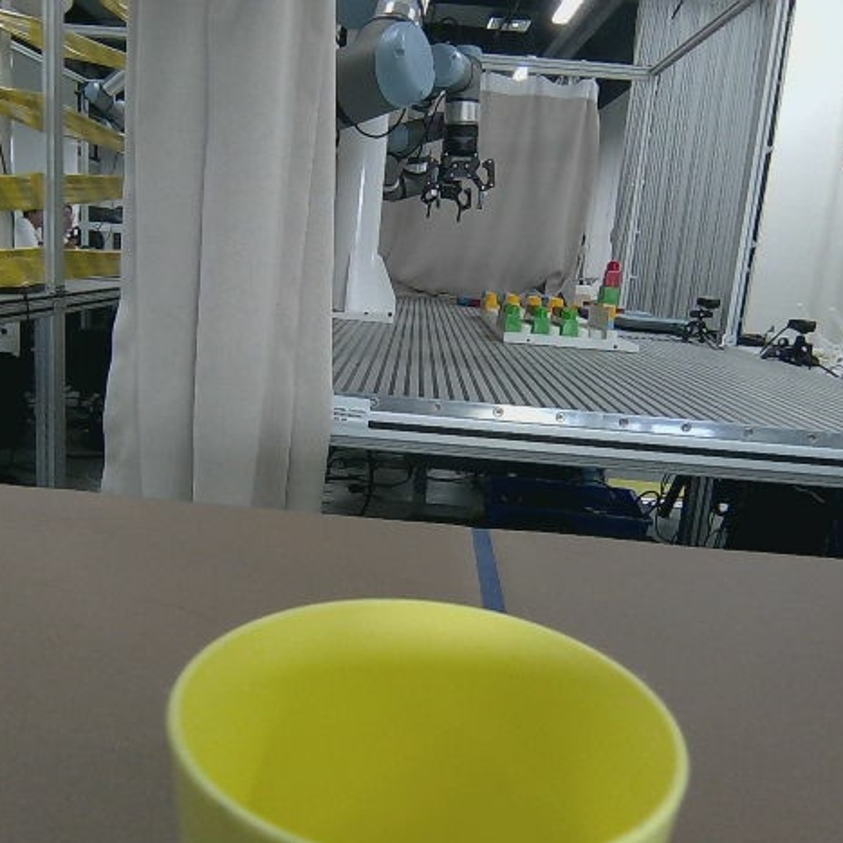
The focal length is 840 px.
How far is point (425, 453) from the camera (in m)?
1.075
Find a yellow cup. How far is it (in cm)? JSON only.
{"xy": [374, 731], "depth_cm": 15.3}
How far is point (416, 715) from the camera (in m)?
0.155
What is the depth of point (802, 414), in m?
1.180
